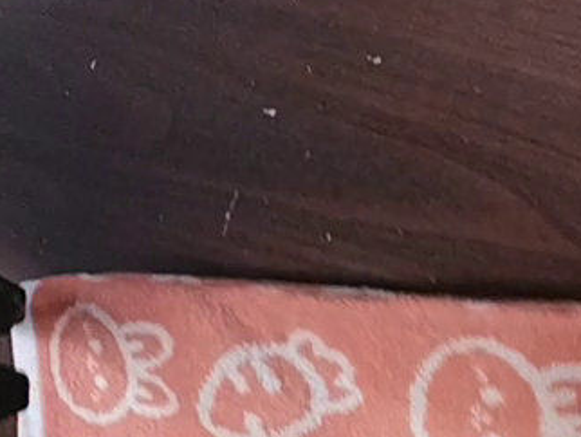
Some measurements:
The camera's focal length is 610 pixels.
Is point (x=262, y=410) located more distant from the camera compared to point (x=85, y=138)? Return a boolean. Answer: False
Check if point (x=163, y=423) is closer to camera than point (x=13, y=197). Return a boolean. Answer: True
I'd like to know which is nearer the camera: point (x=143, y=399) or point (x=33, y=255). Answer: point (x=143, y=399)
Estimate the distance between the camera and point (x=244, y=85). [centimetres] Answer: 25.8
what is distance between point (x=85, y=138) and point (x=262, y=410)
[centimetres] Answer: 16.9
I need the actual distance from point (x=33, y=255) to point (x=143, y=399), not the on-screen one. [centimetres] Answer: 11.5
